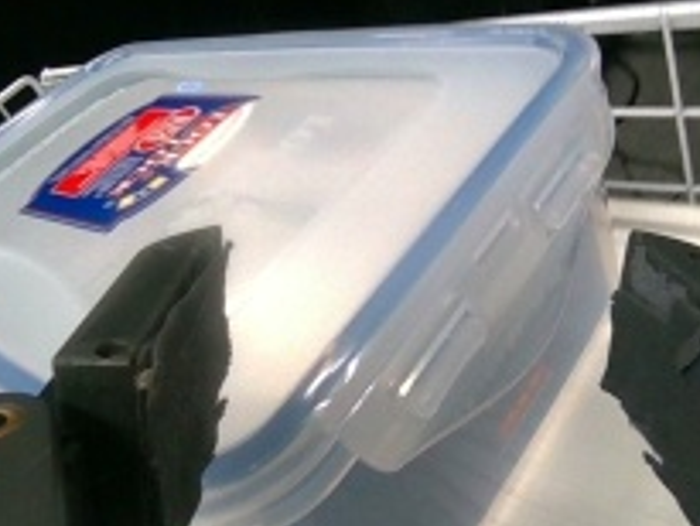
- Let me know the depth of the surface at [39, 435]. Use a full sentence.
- The range from the camera to the surface at [39, 435] is 66 mm.
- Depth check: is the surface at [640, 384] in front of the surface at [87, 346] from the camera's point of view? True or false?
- false
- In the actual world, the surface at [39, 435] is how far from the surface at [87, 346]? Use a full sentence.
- The actual distance between the surface at [39, 435] and the surface at [87, 346] is close to 10 mm.
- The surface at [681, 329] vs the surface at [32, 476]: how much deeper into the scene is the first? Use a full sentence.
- The surface at [681, 329] is farther from the camera than the surface at [32, 476] by 25 mm.
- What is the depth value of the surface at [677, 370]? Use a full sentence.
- The estimated depth of the surface at [677, 370] from the camera is 87 mm.
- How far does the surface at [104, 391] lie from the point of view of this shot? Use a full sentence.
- The camera is separated from the surface at [104, 391] by 71 mm.
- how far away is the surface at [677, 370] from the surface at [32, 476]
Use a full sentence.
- Taking depth into account, the surface at [32, 476] and the surface at [677, 370] are 70 mm apart.
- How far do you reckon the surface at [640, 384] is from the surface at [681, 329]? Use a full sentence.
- The surface at [640, 384] and the surface at [681, 329] sit about 12 mm from each other.
